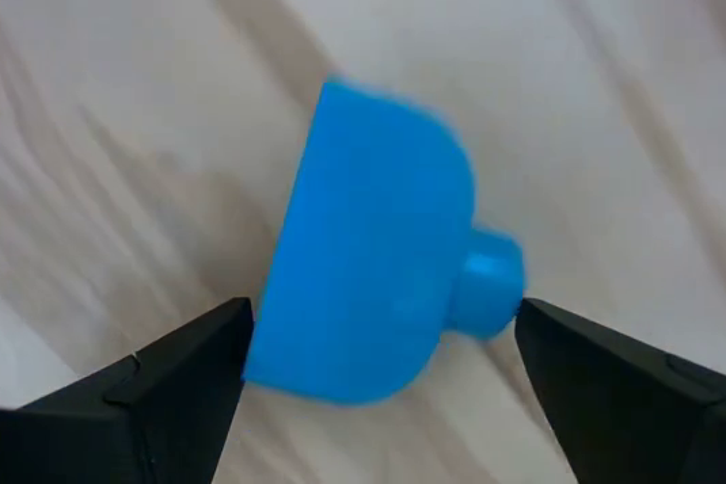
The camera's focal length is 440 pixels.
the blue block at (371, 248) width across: 53 millimetres.
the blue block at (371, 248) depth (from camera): 88 millimetres.
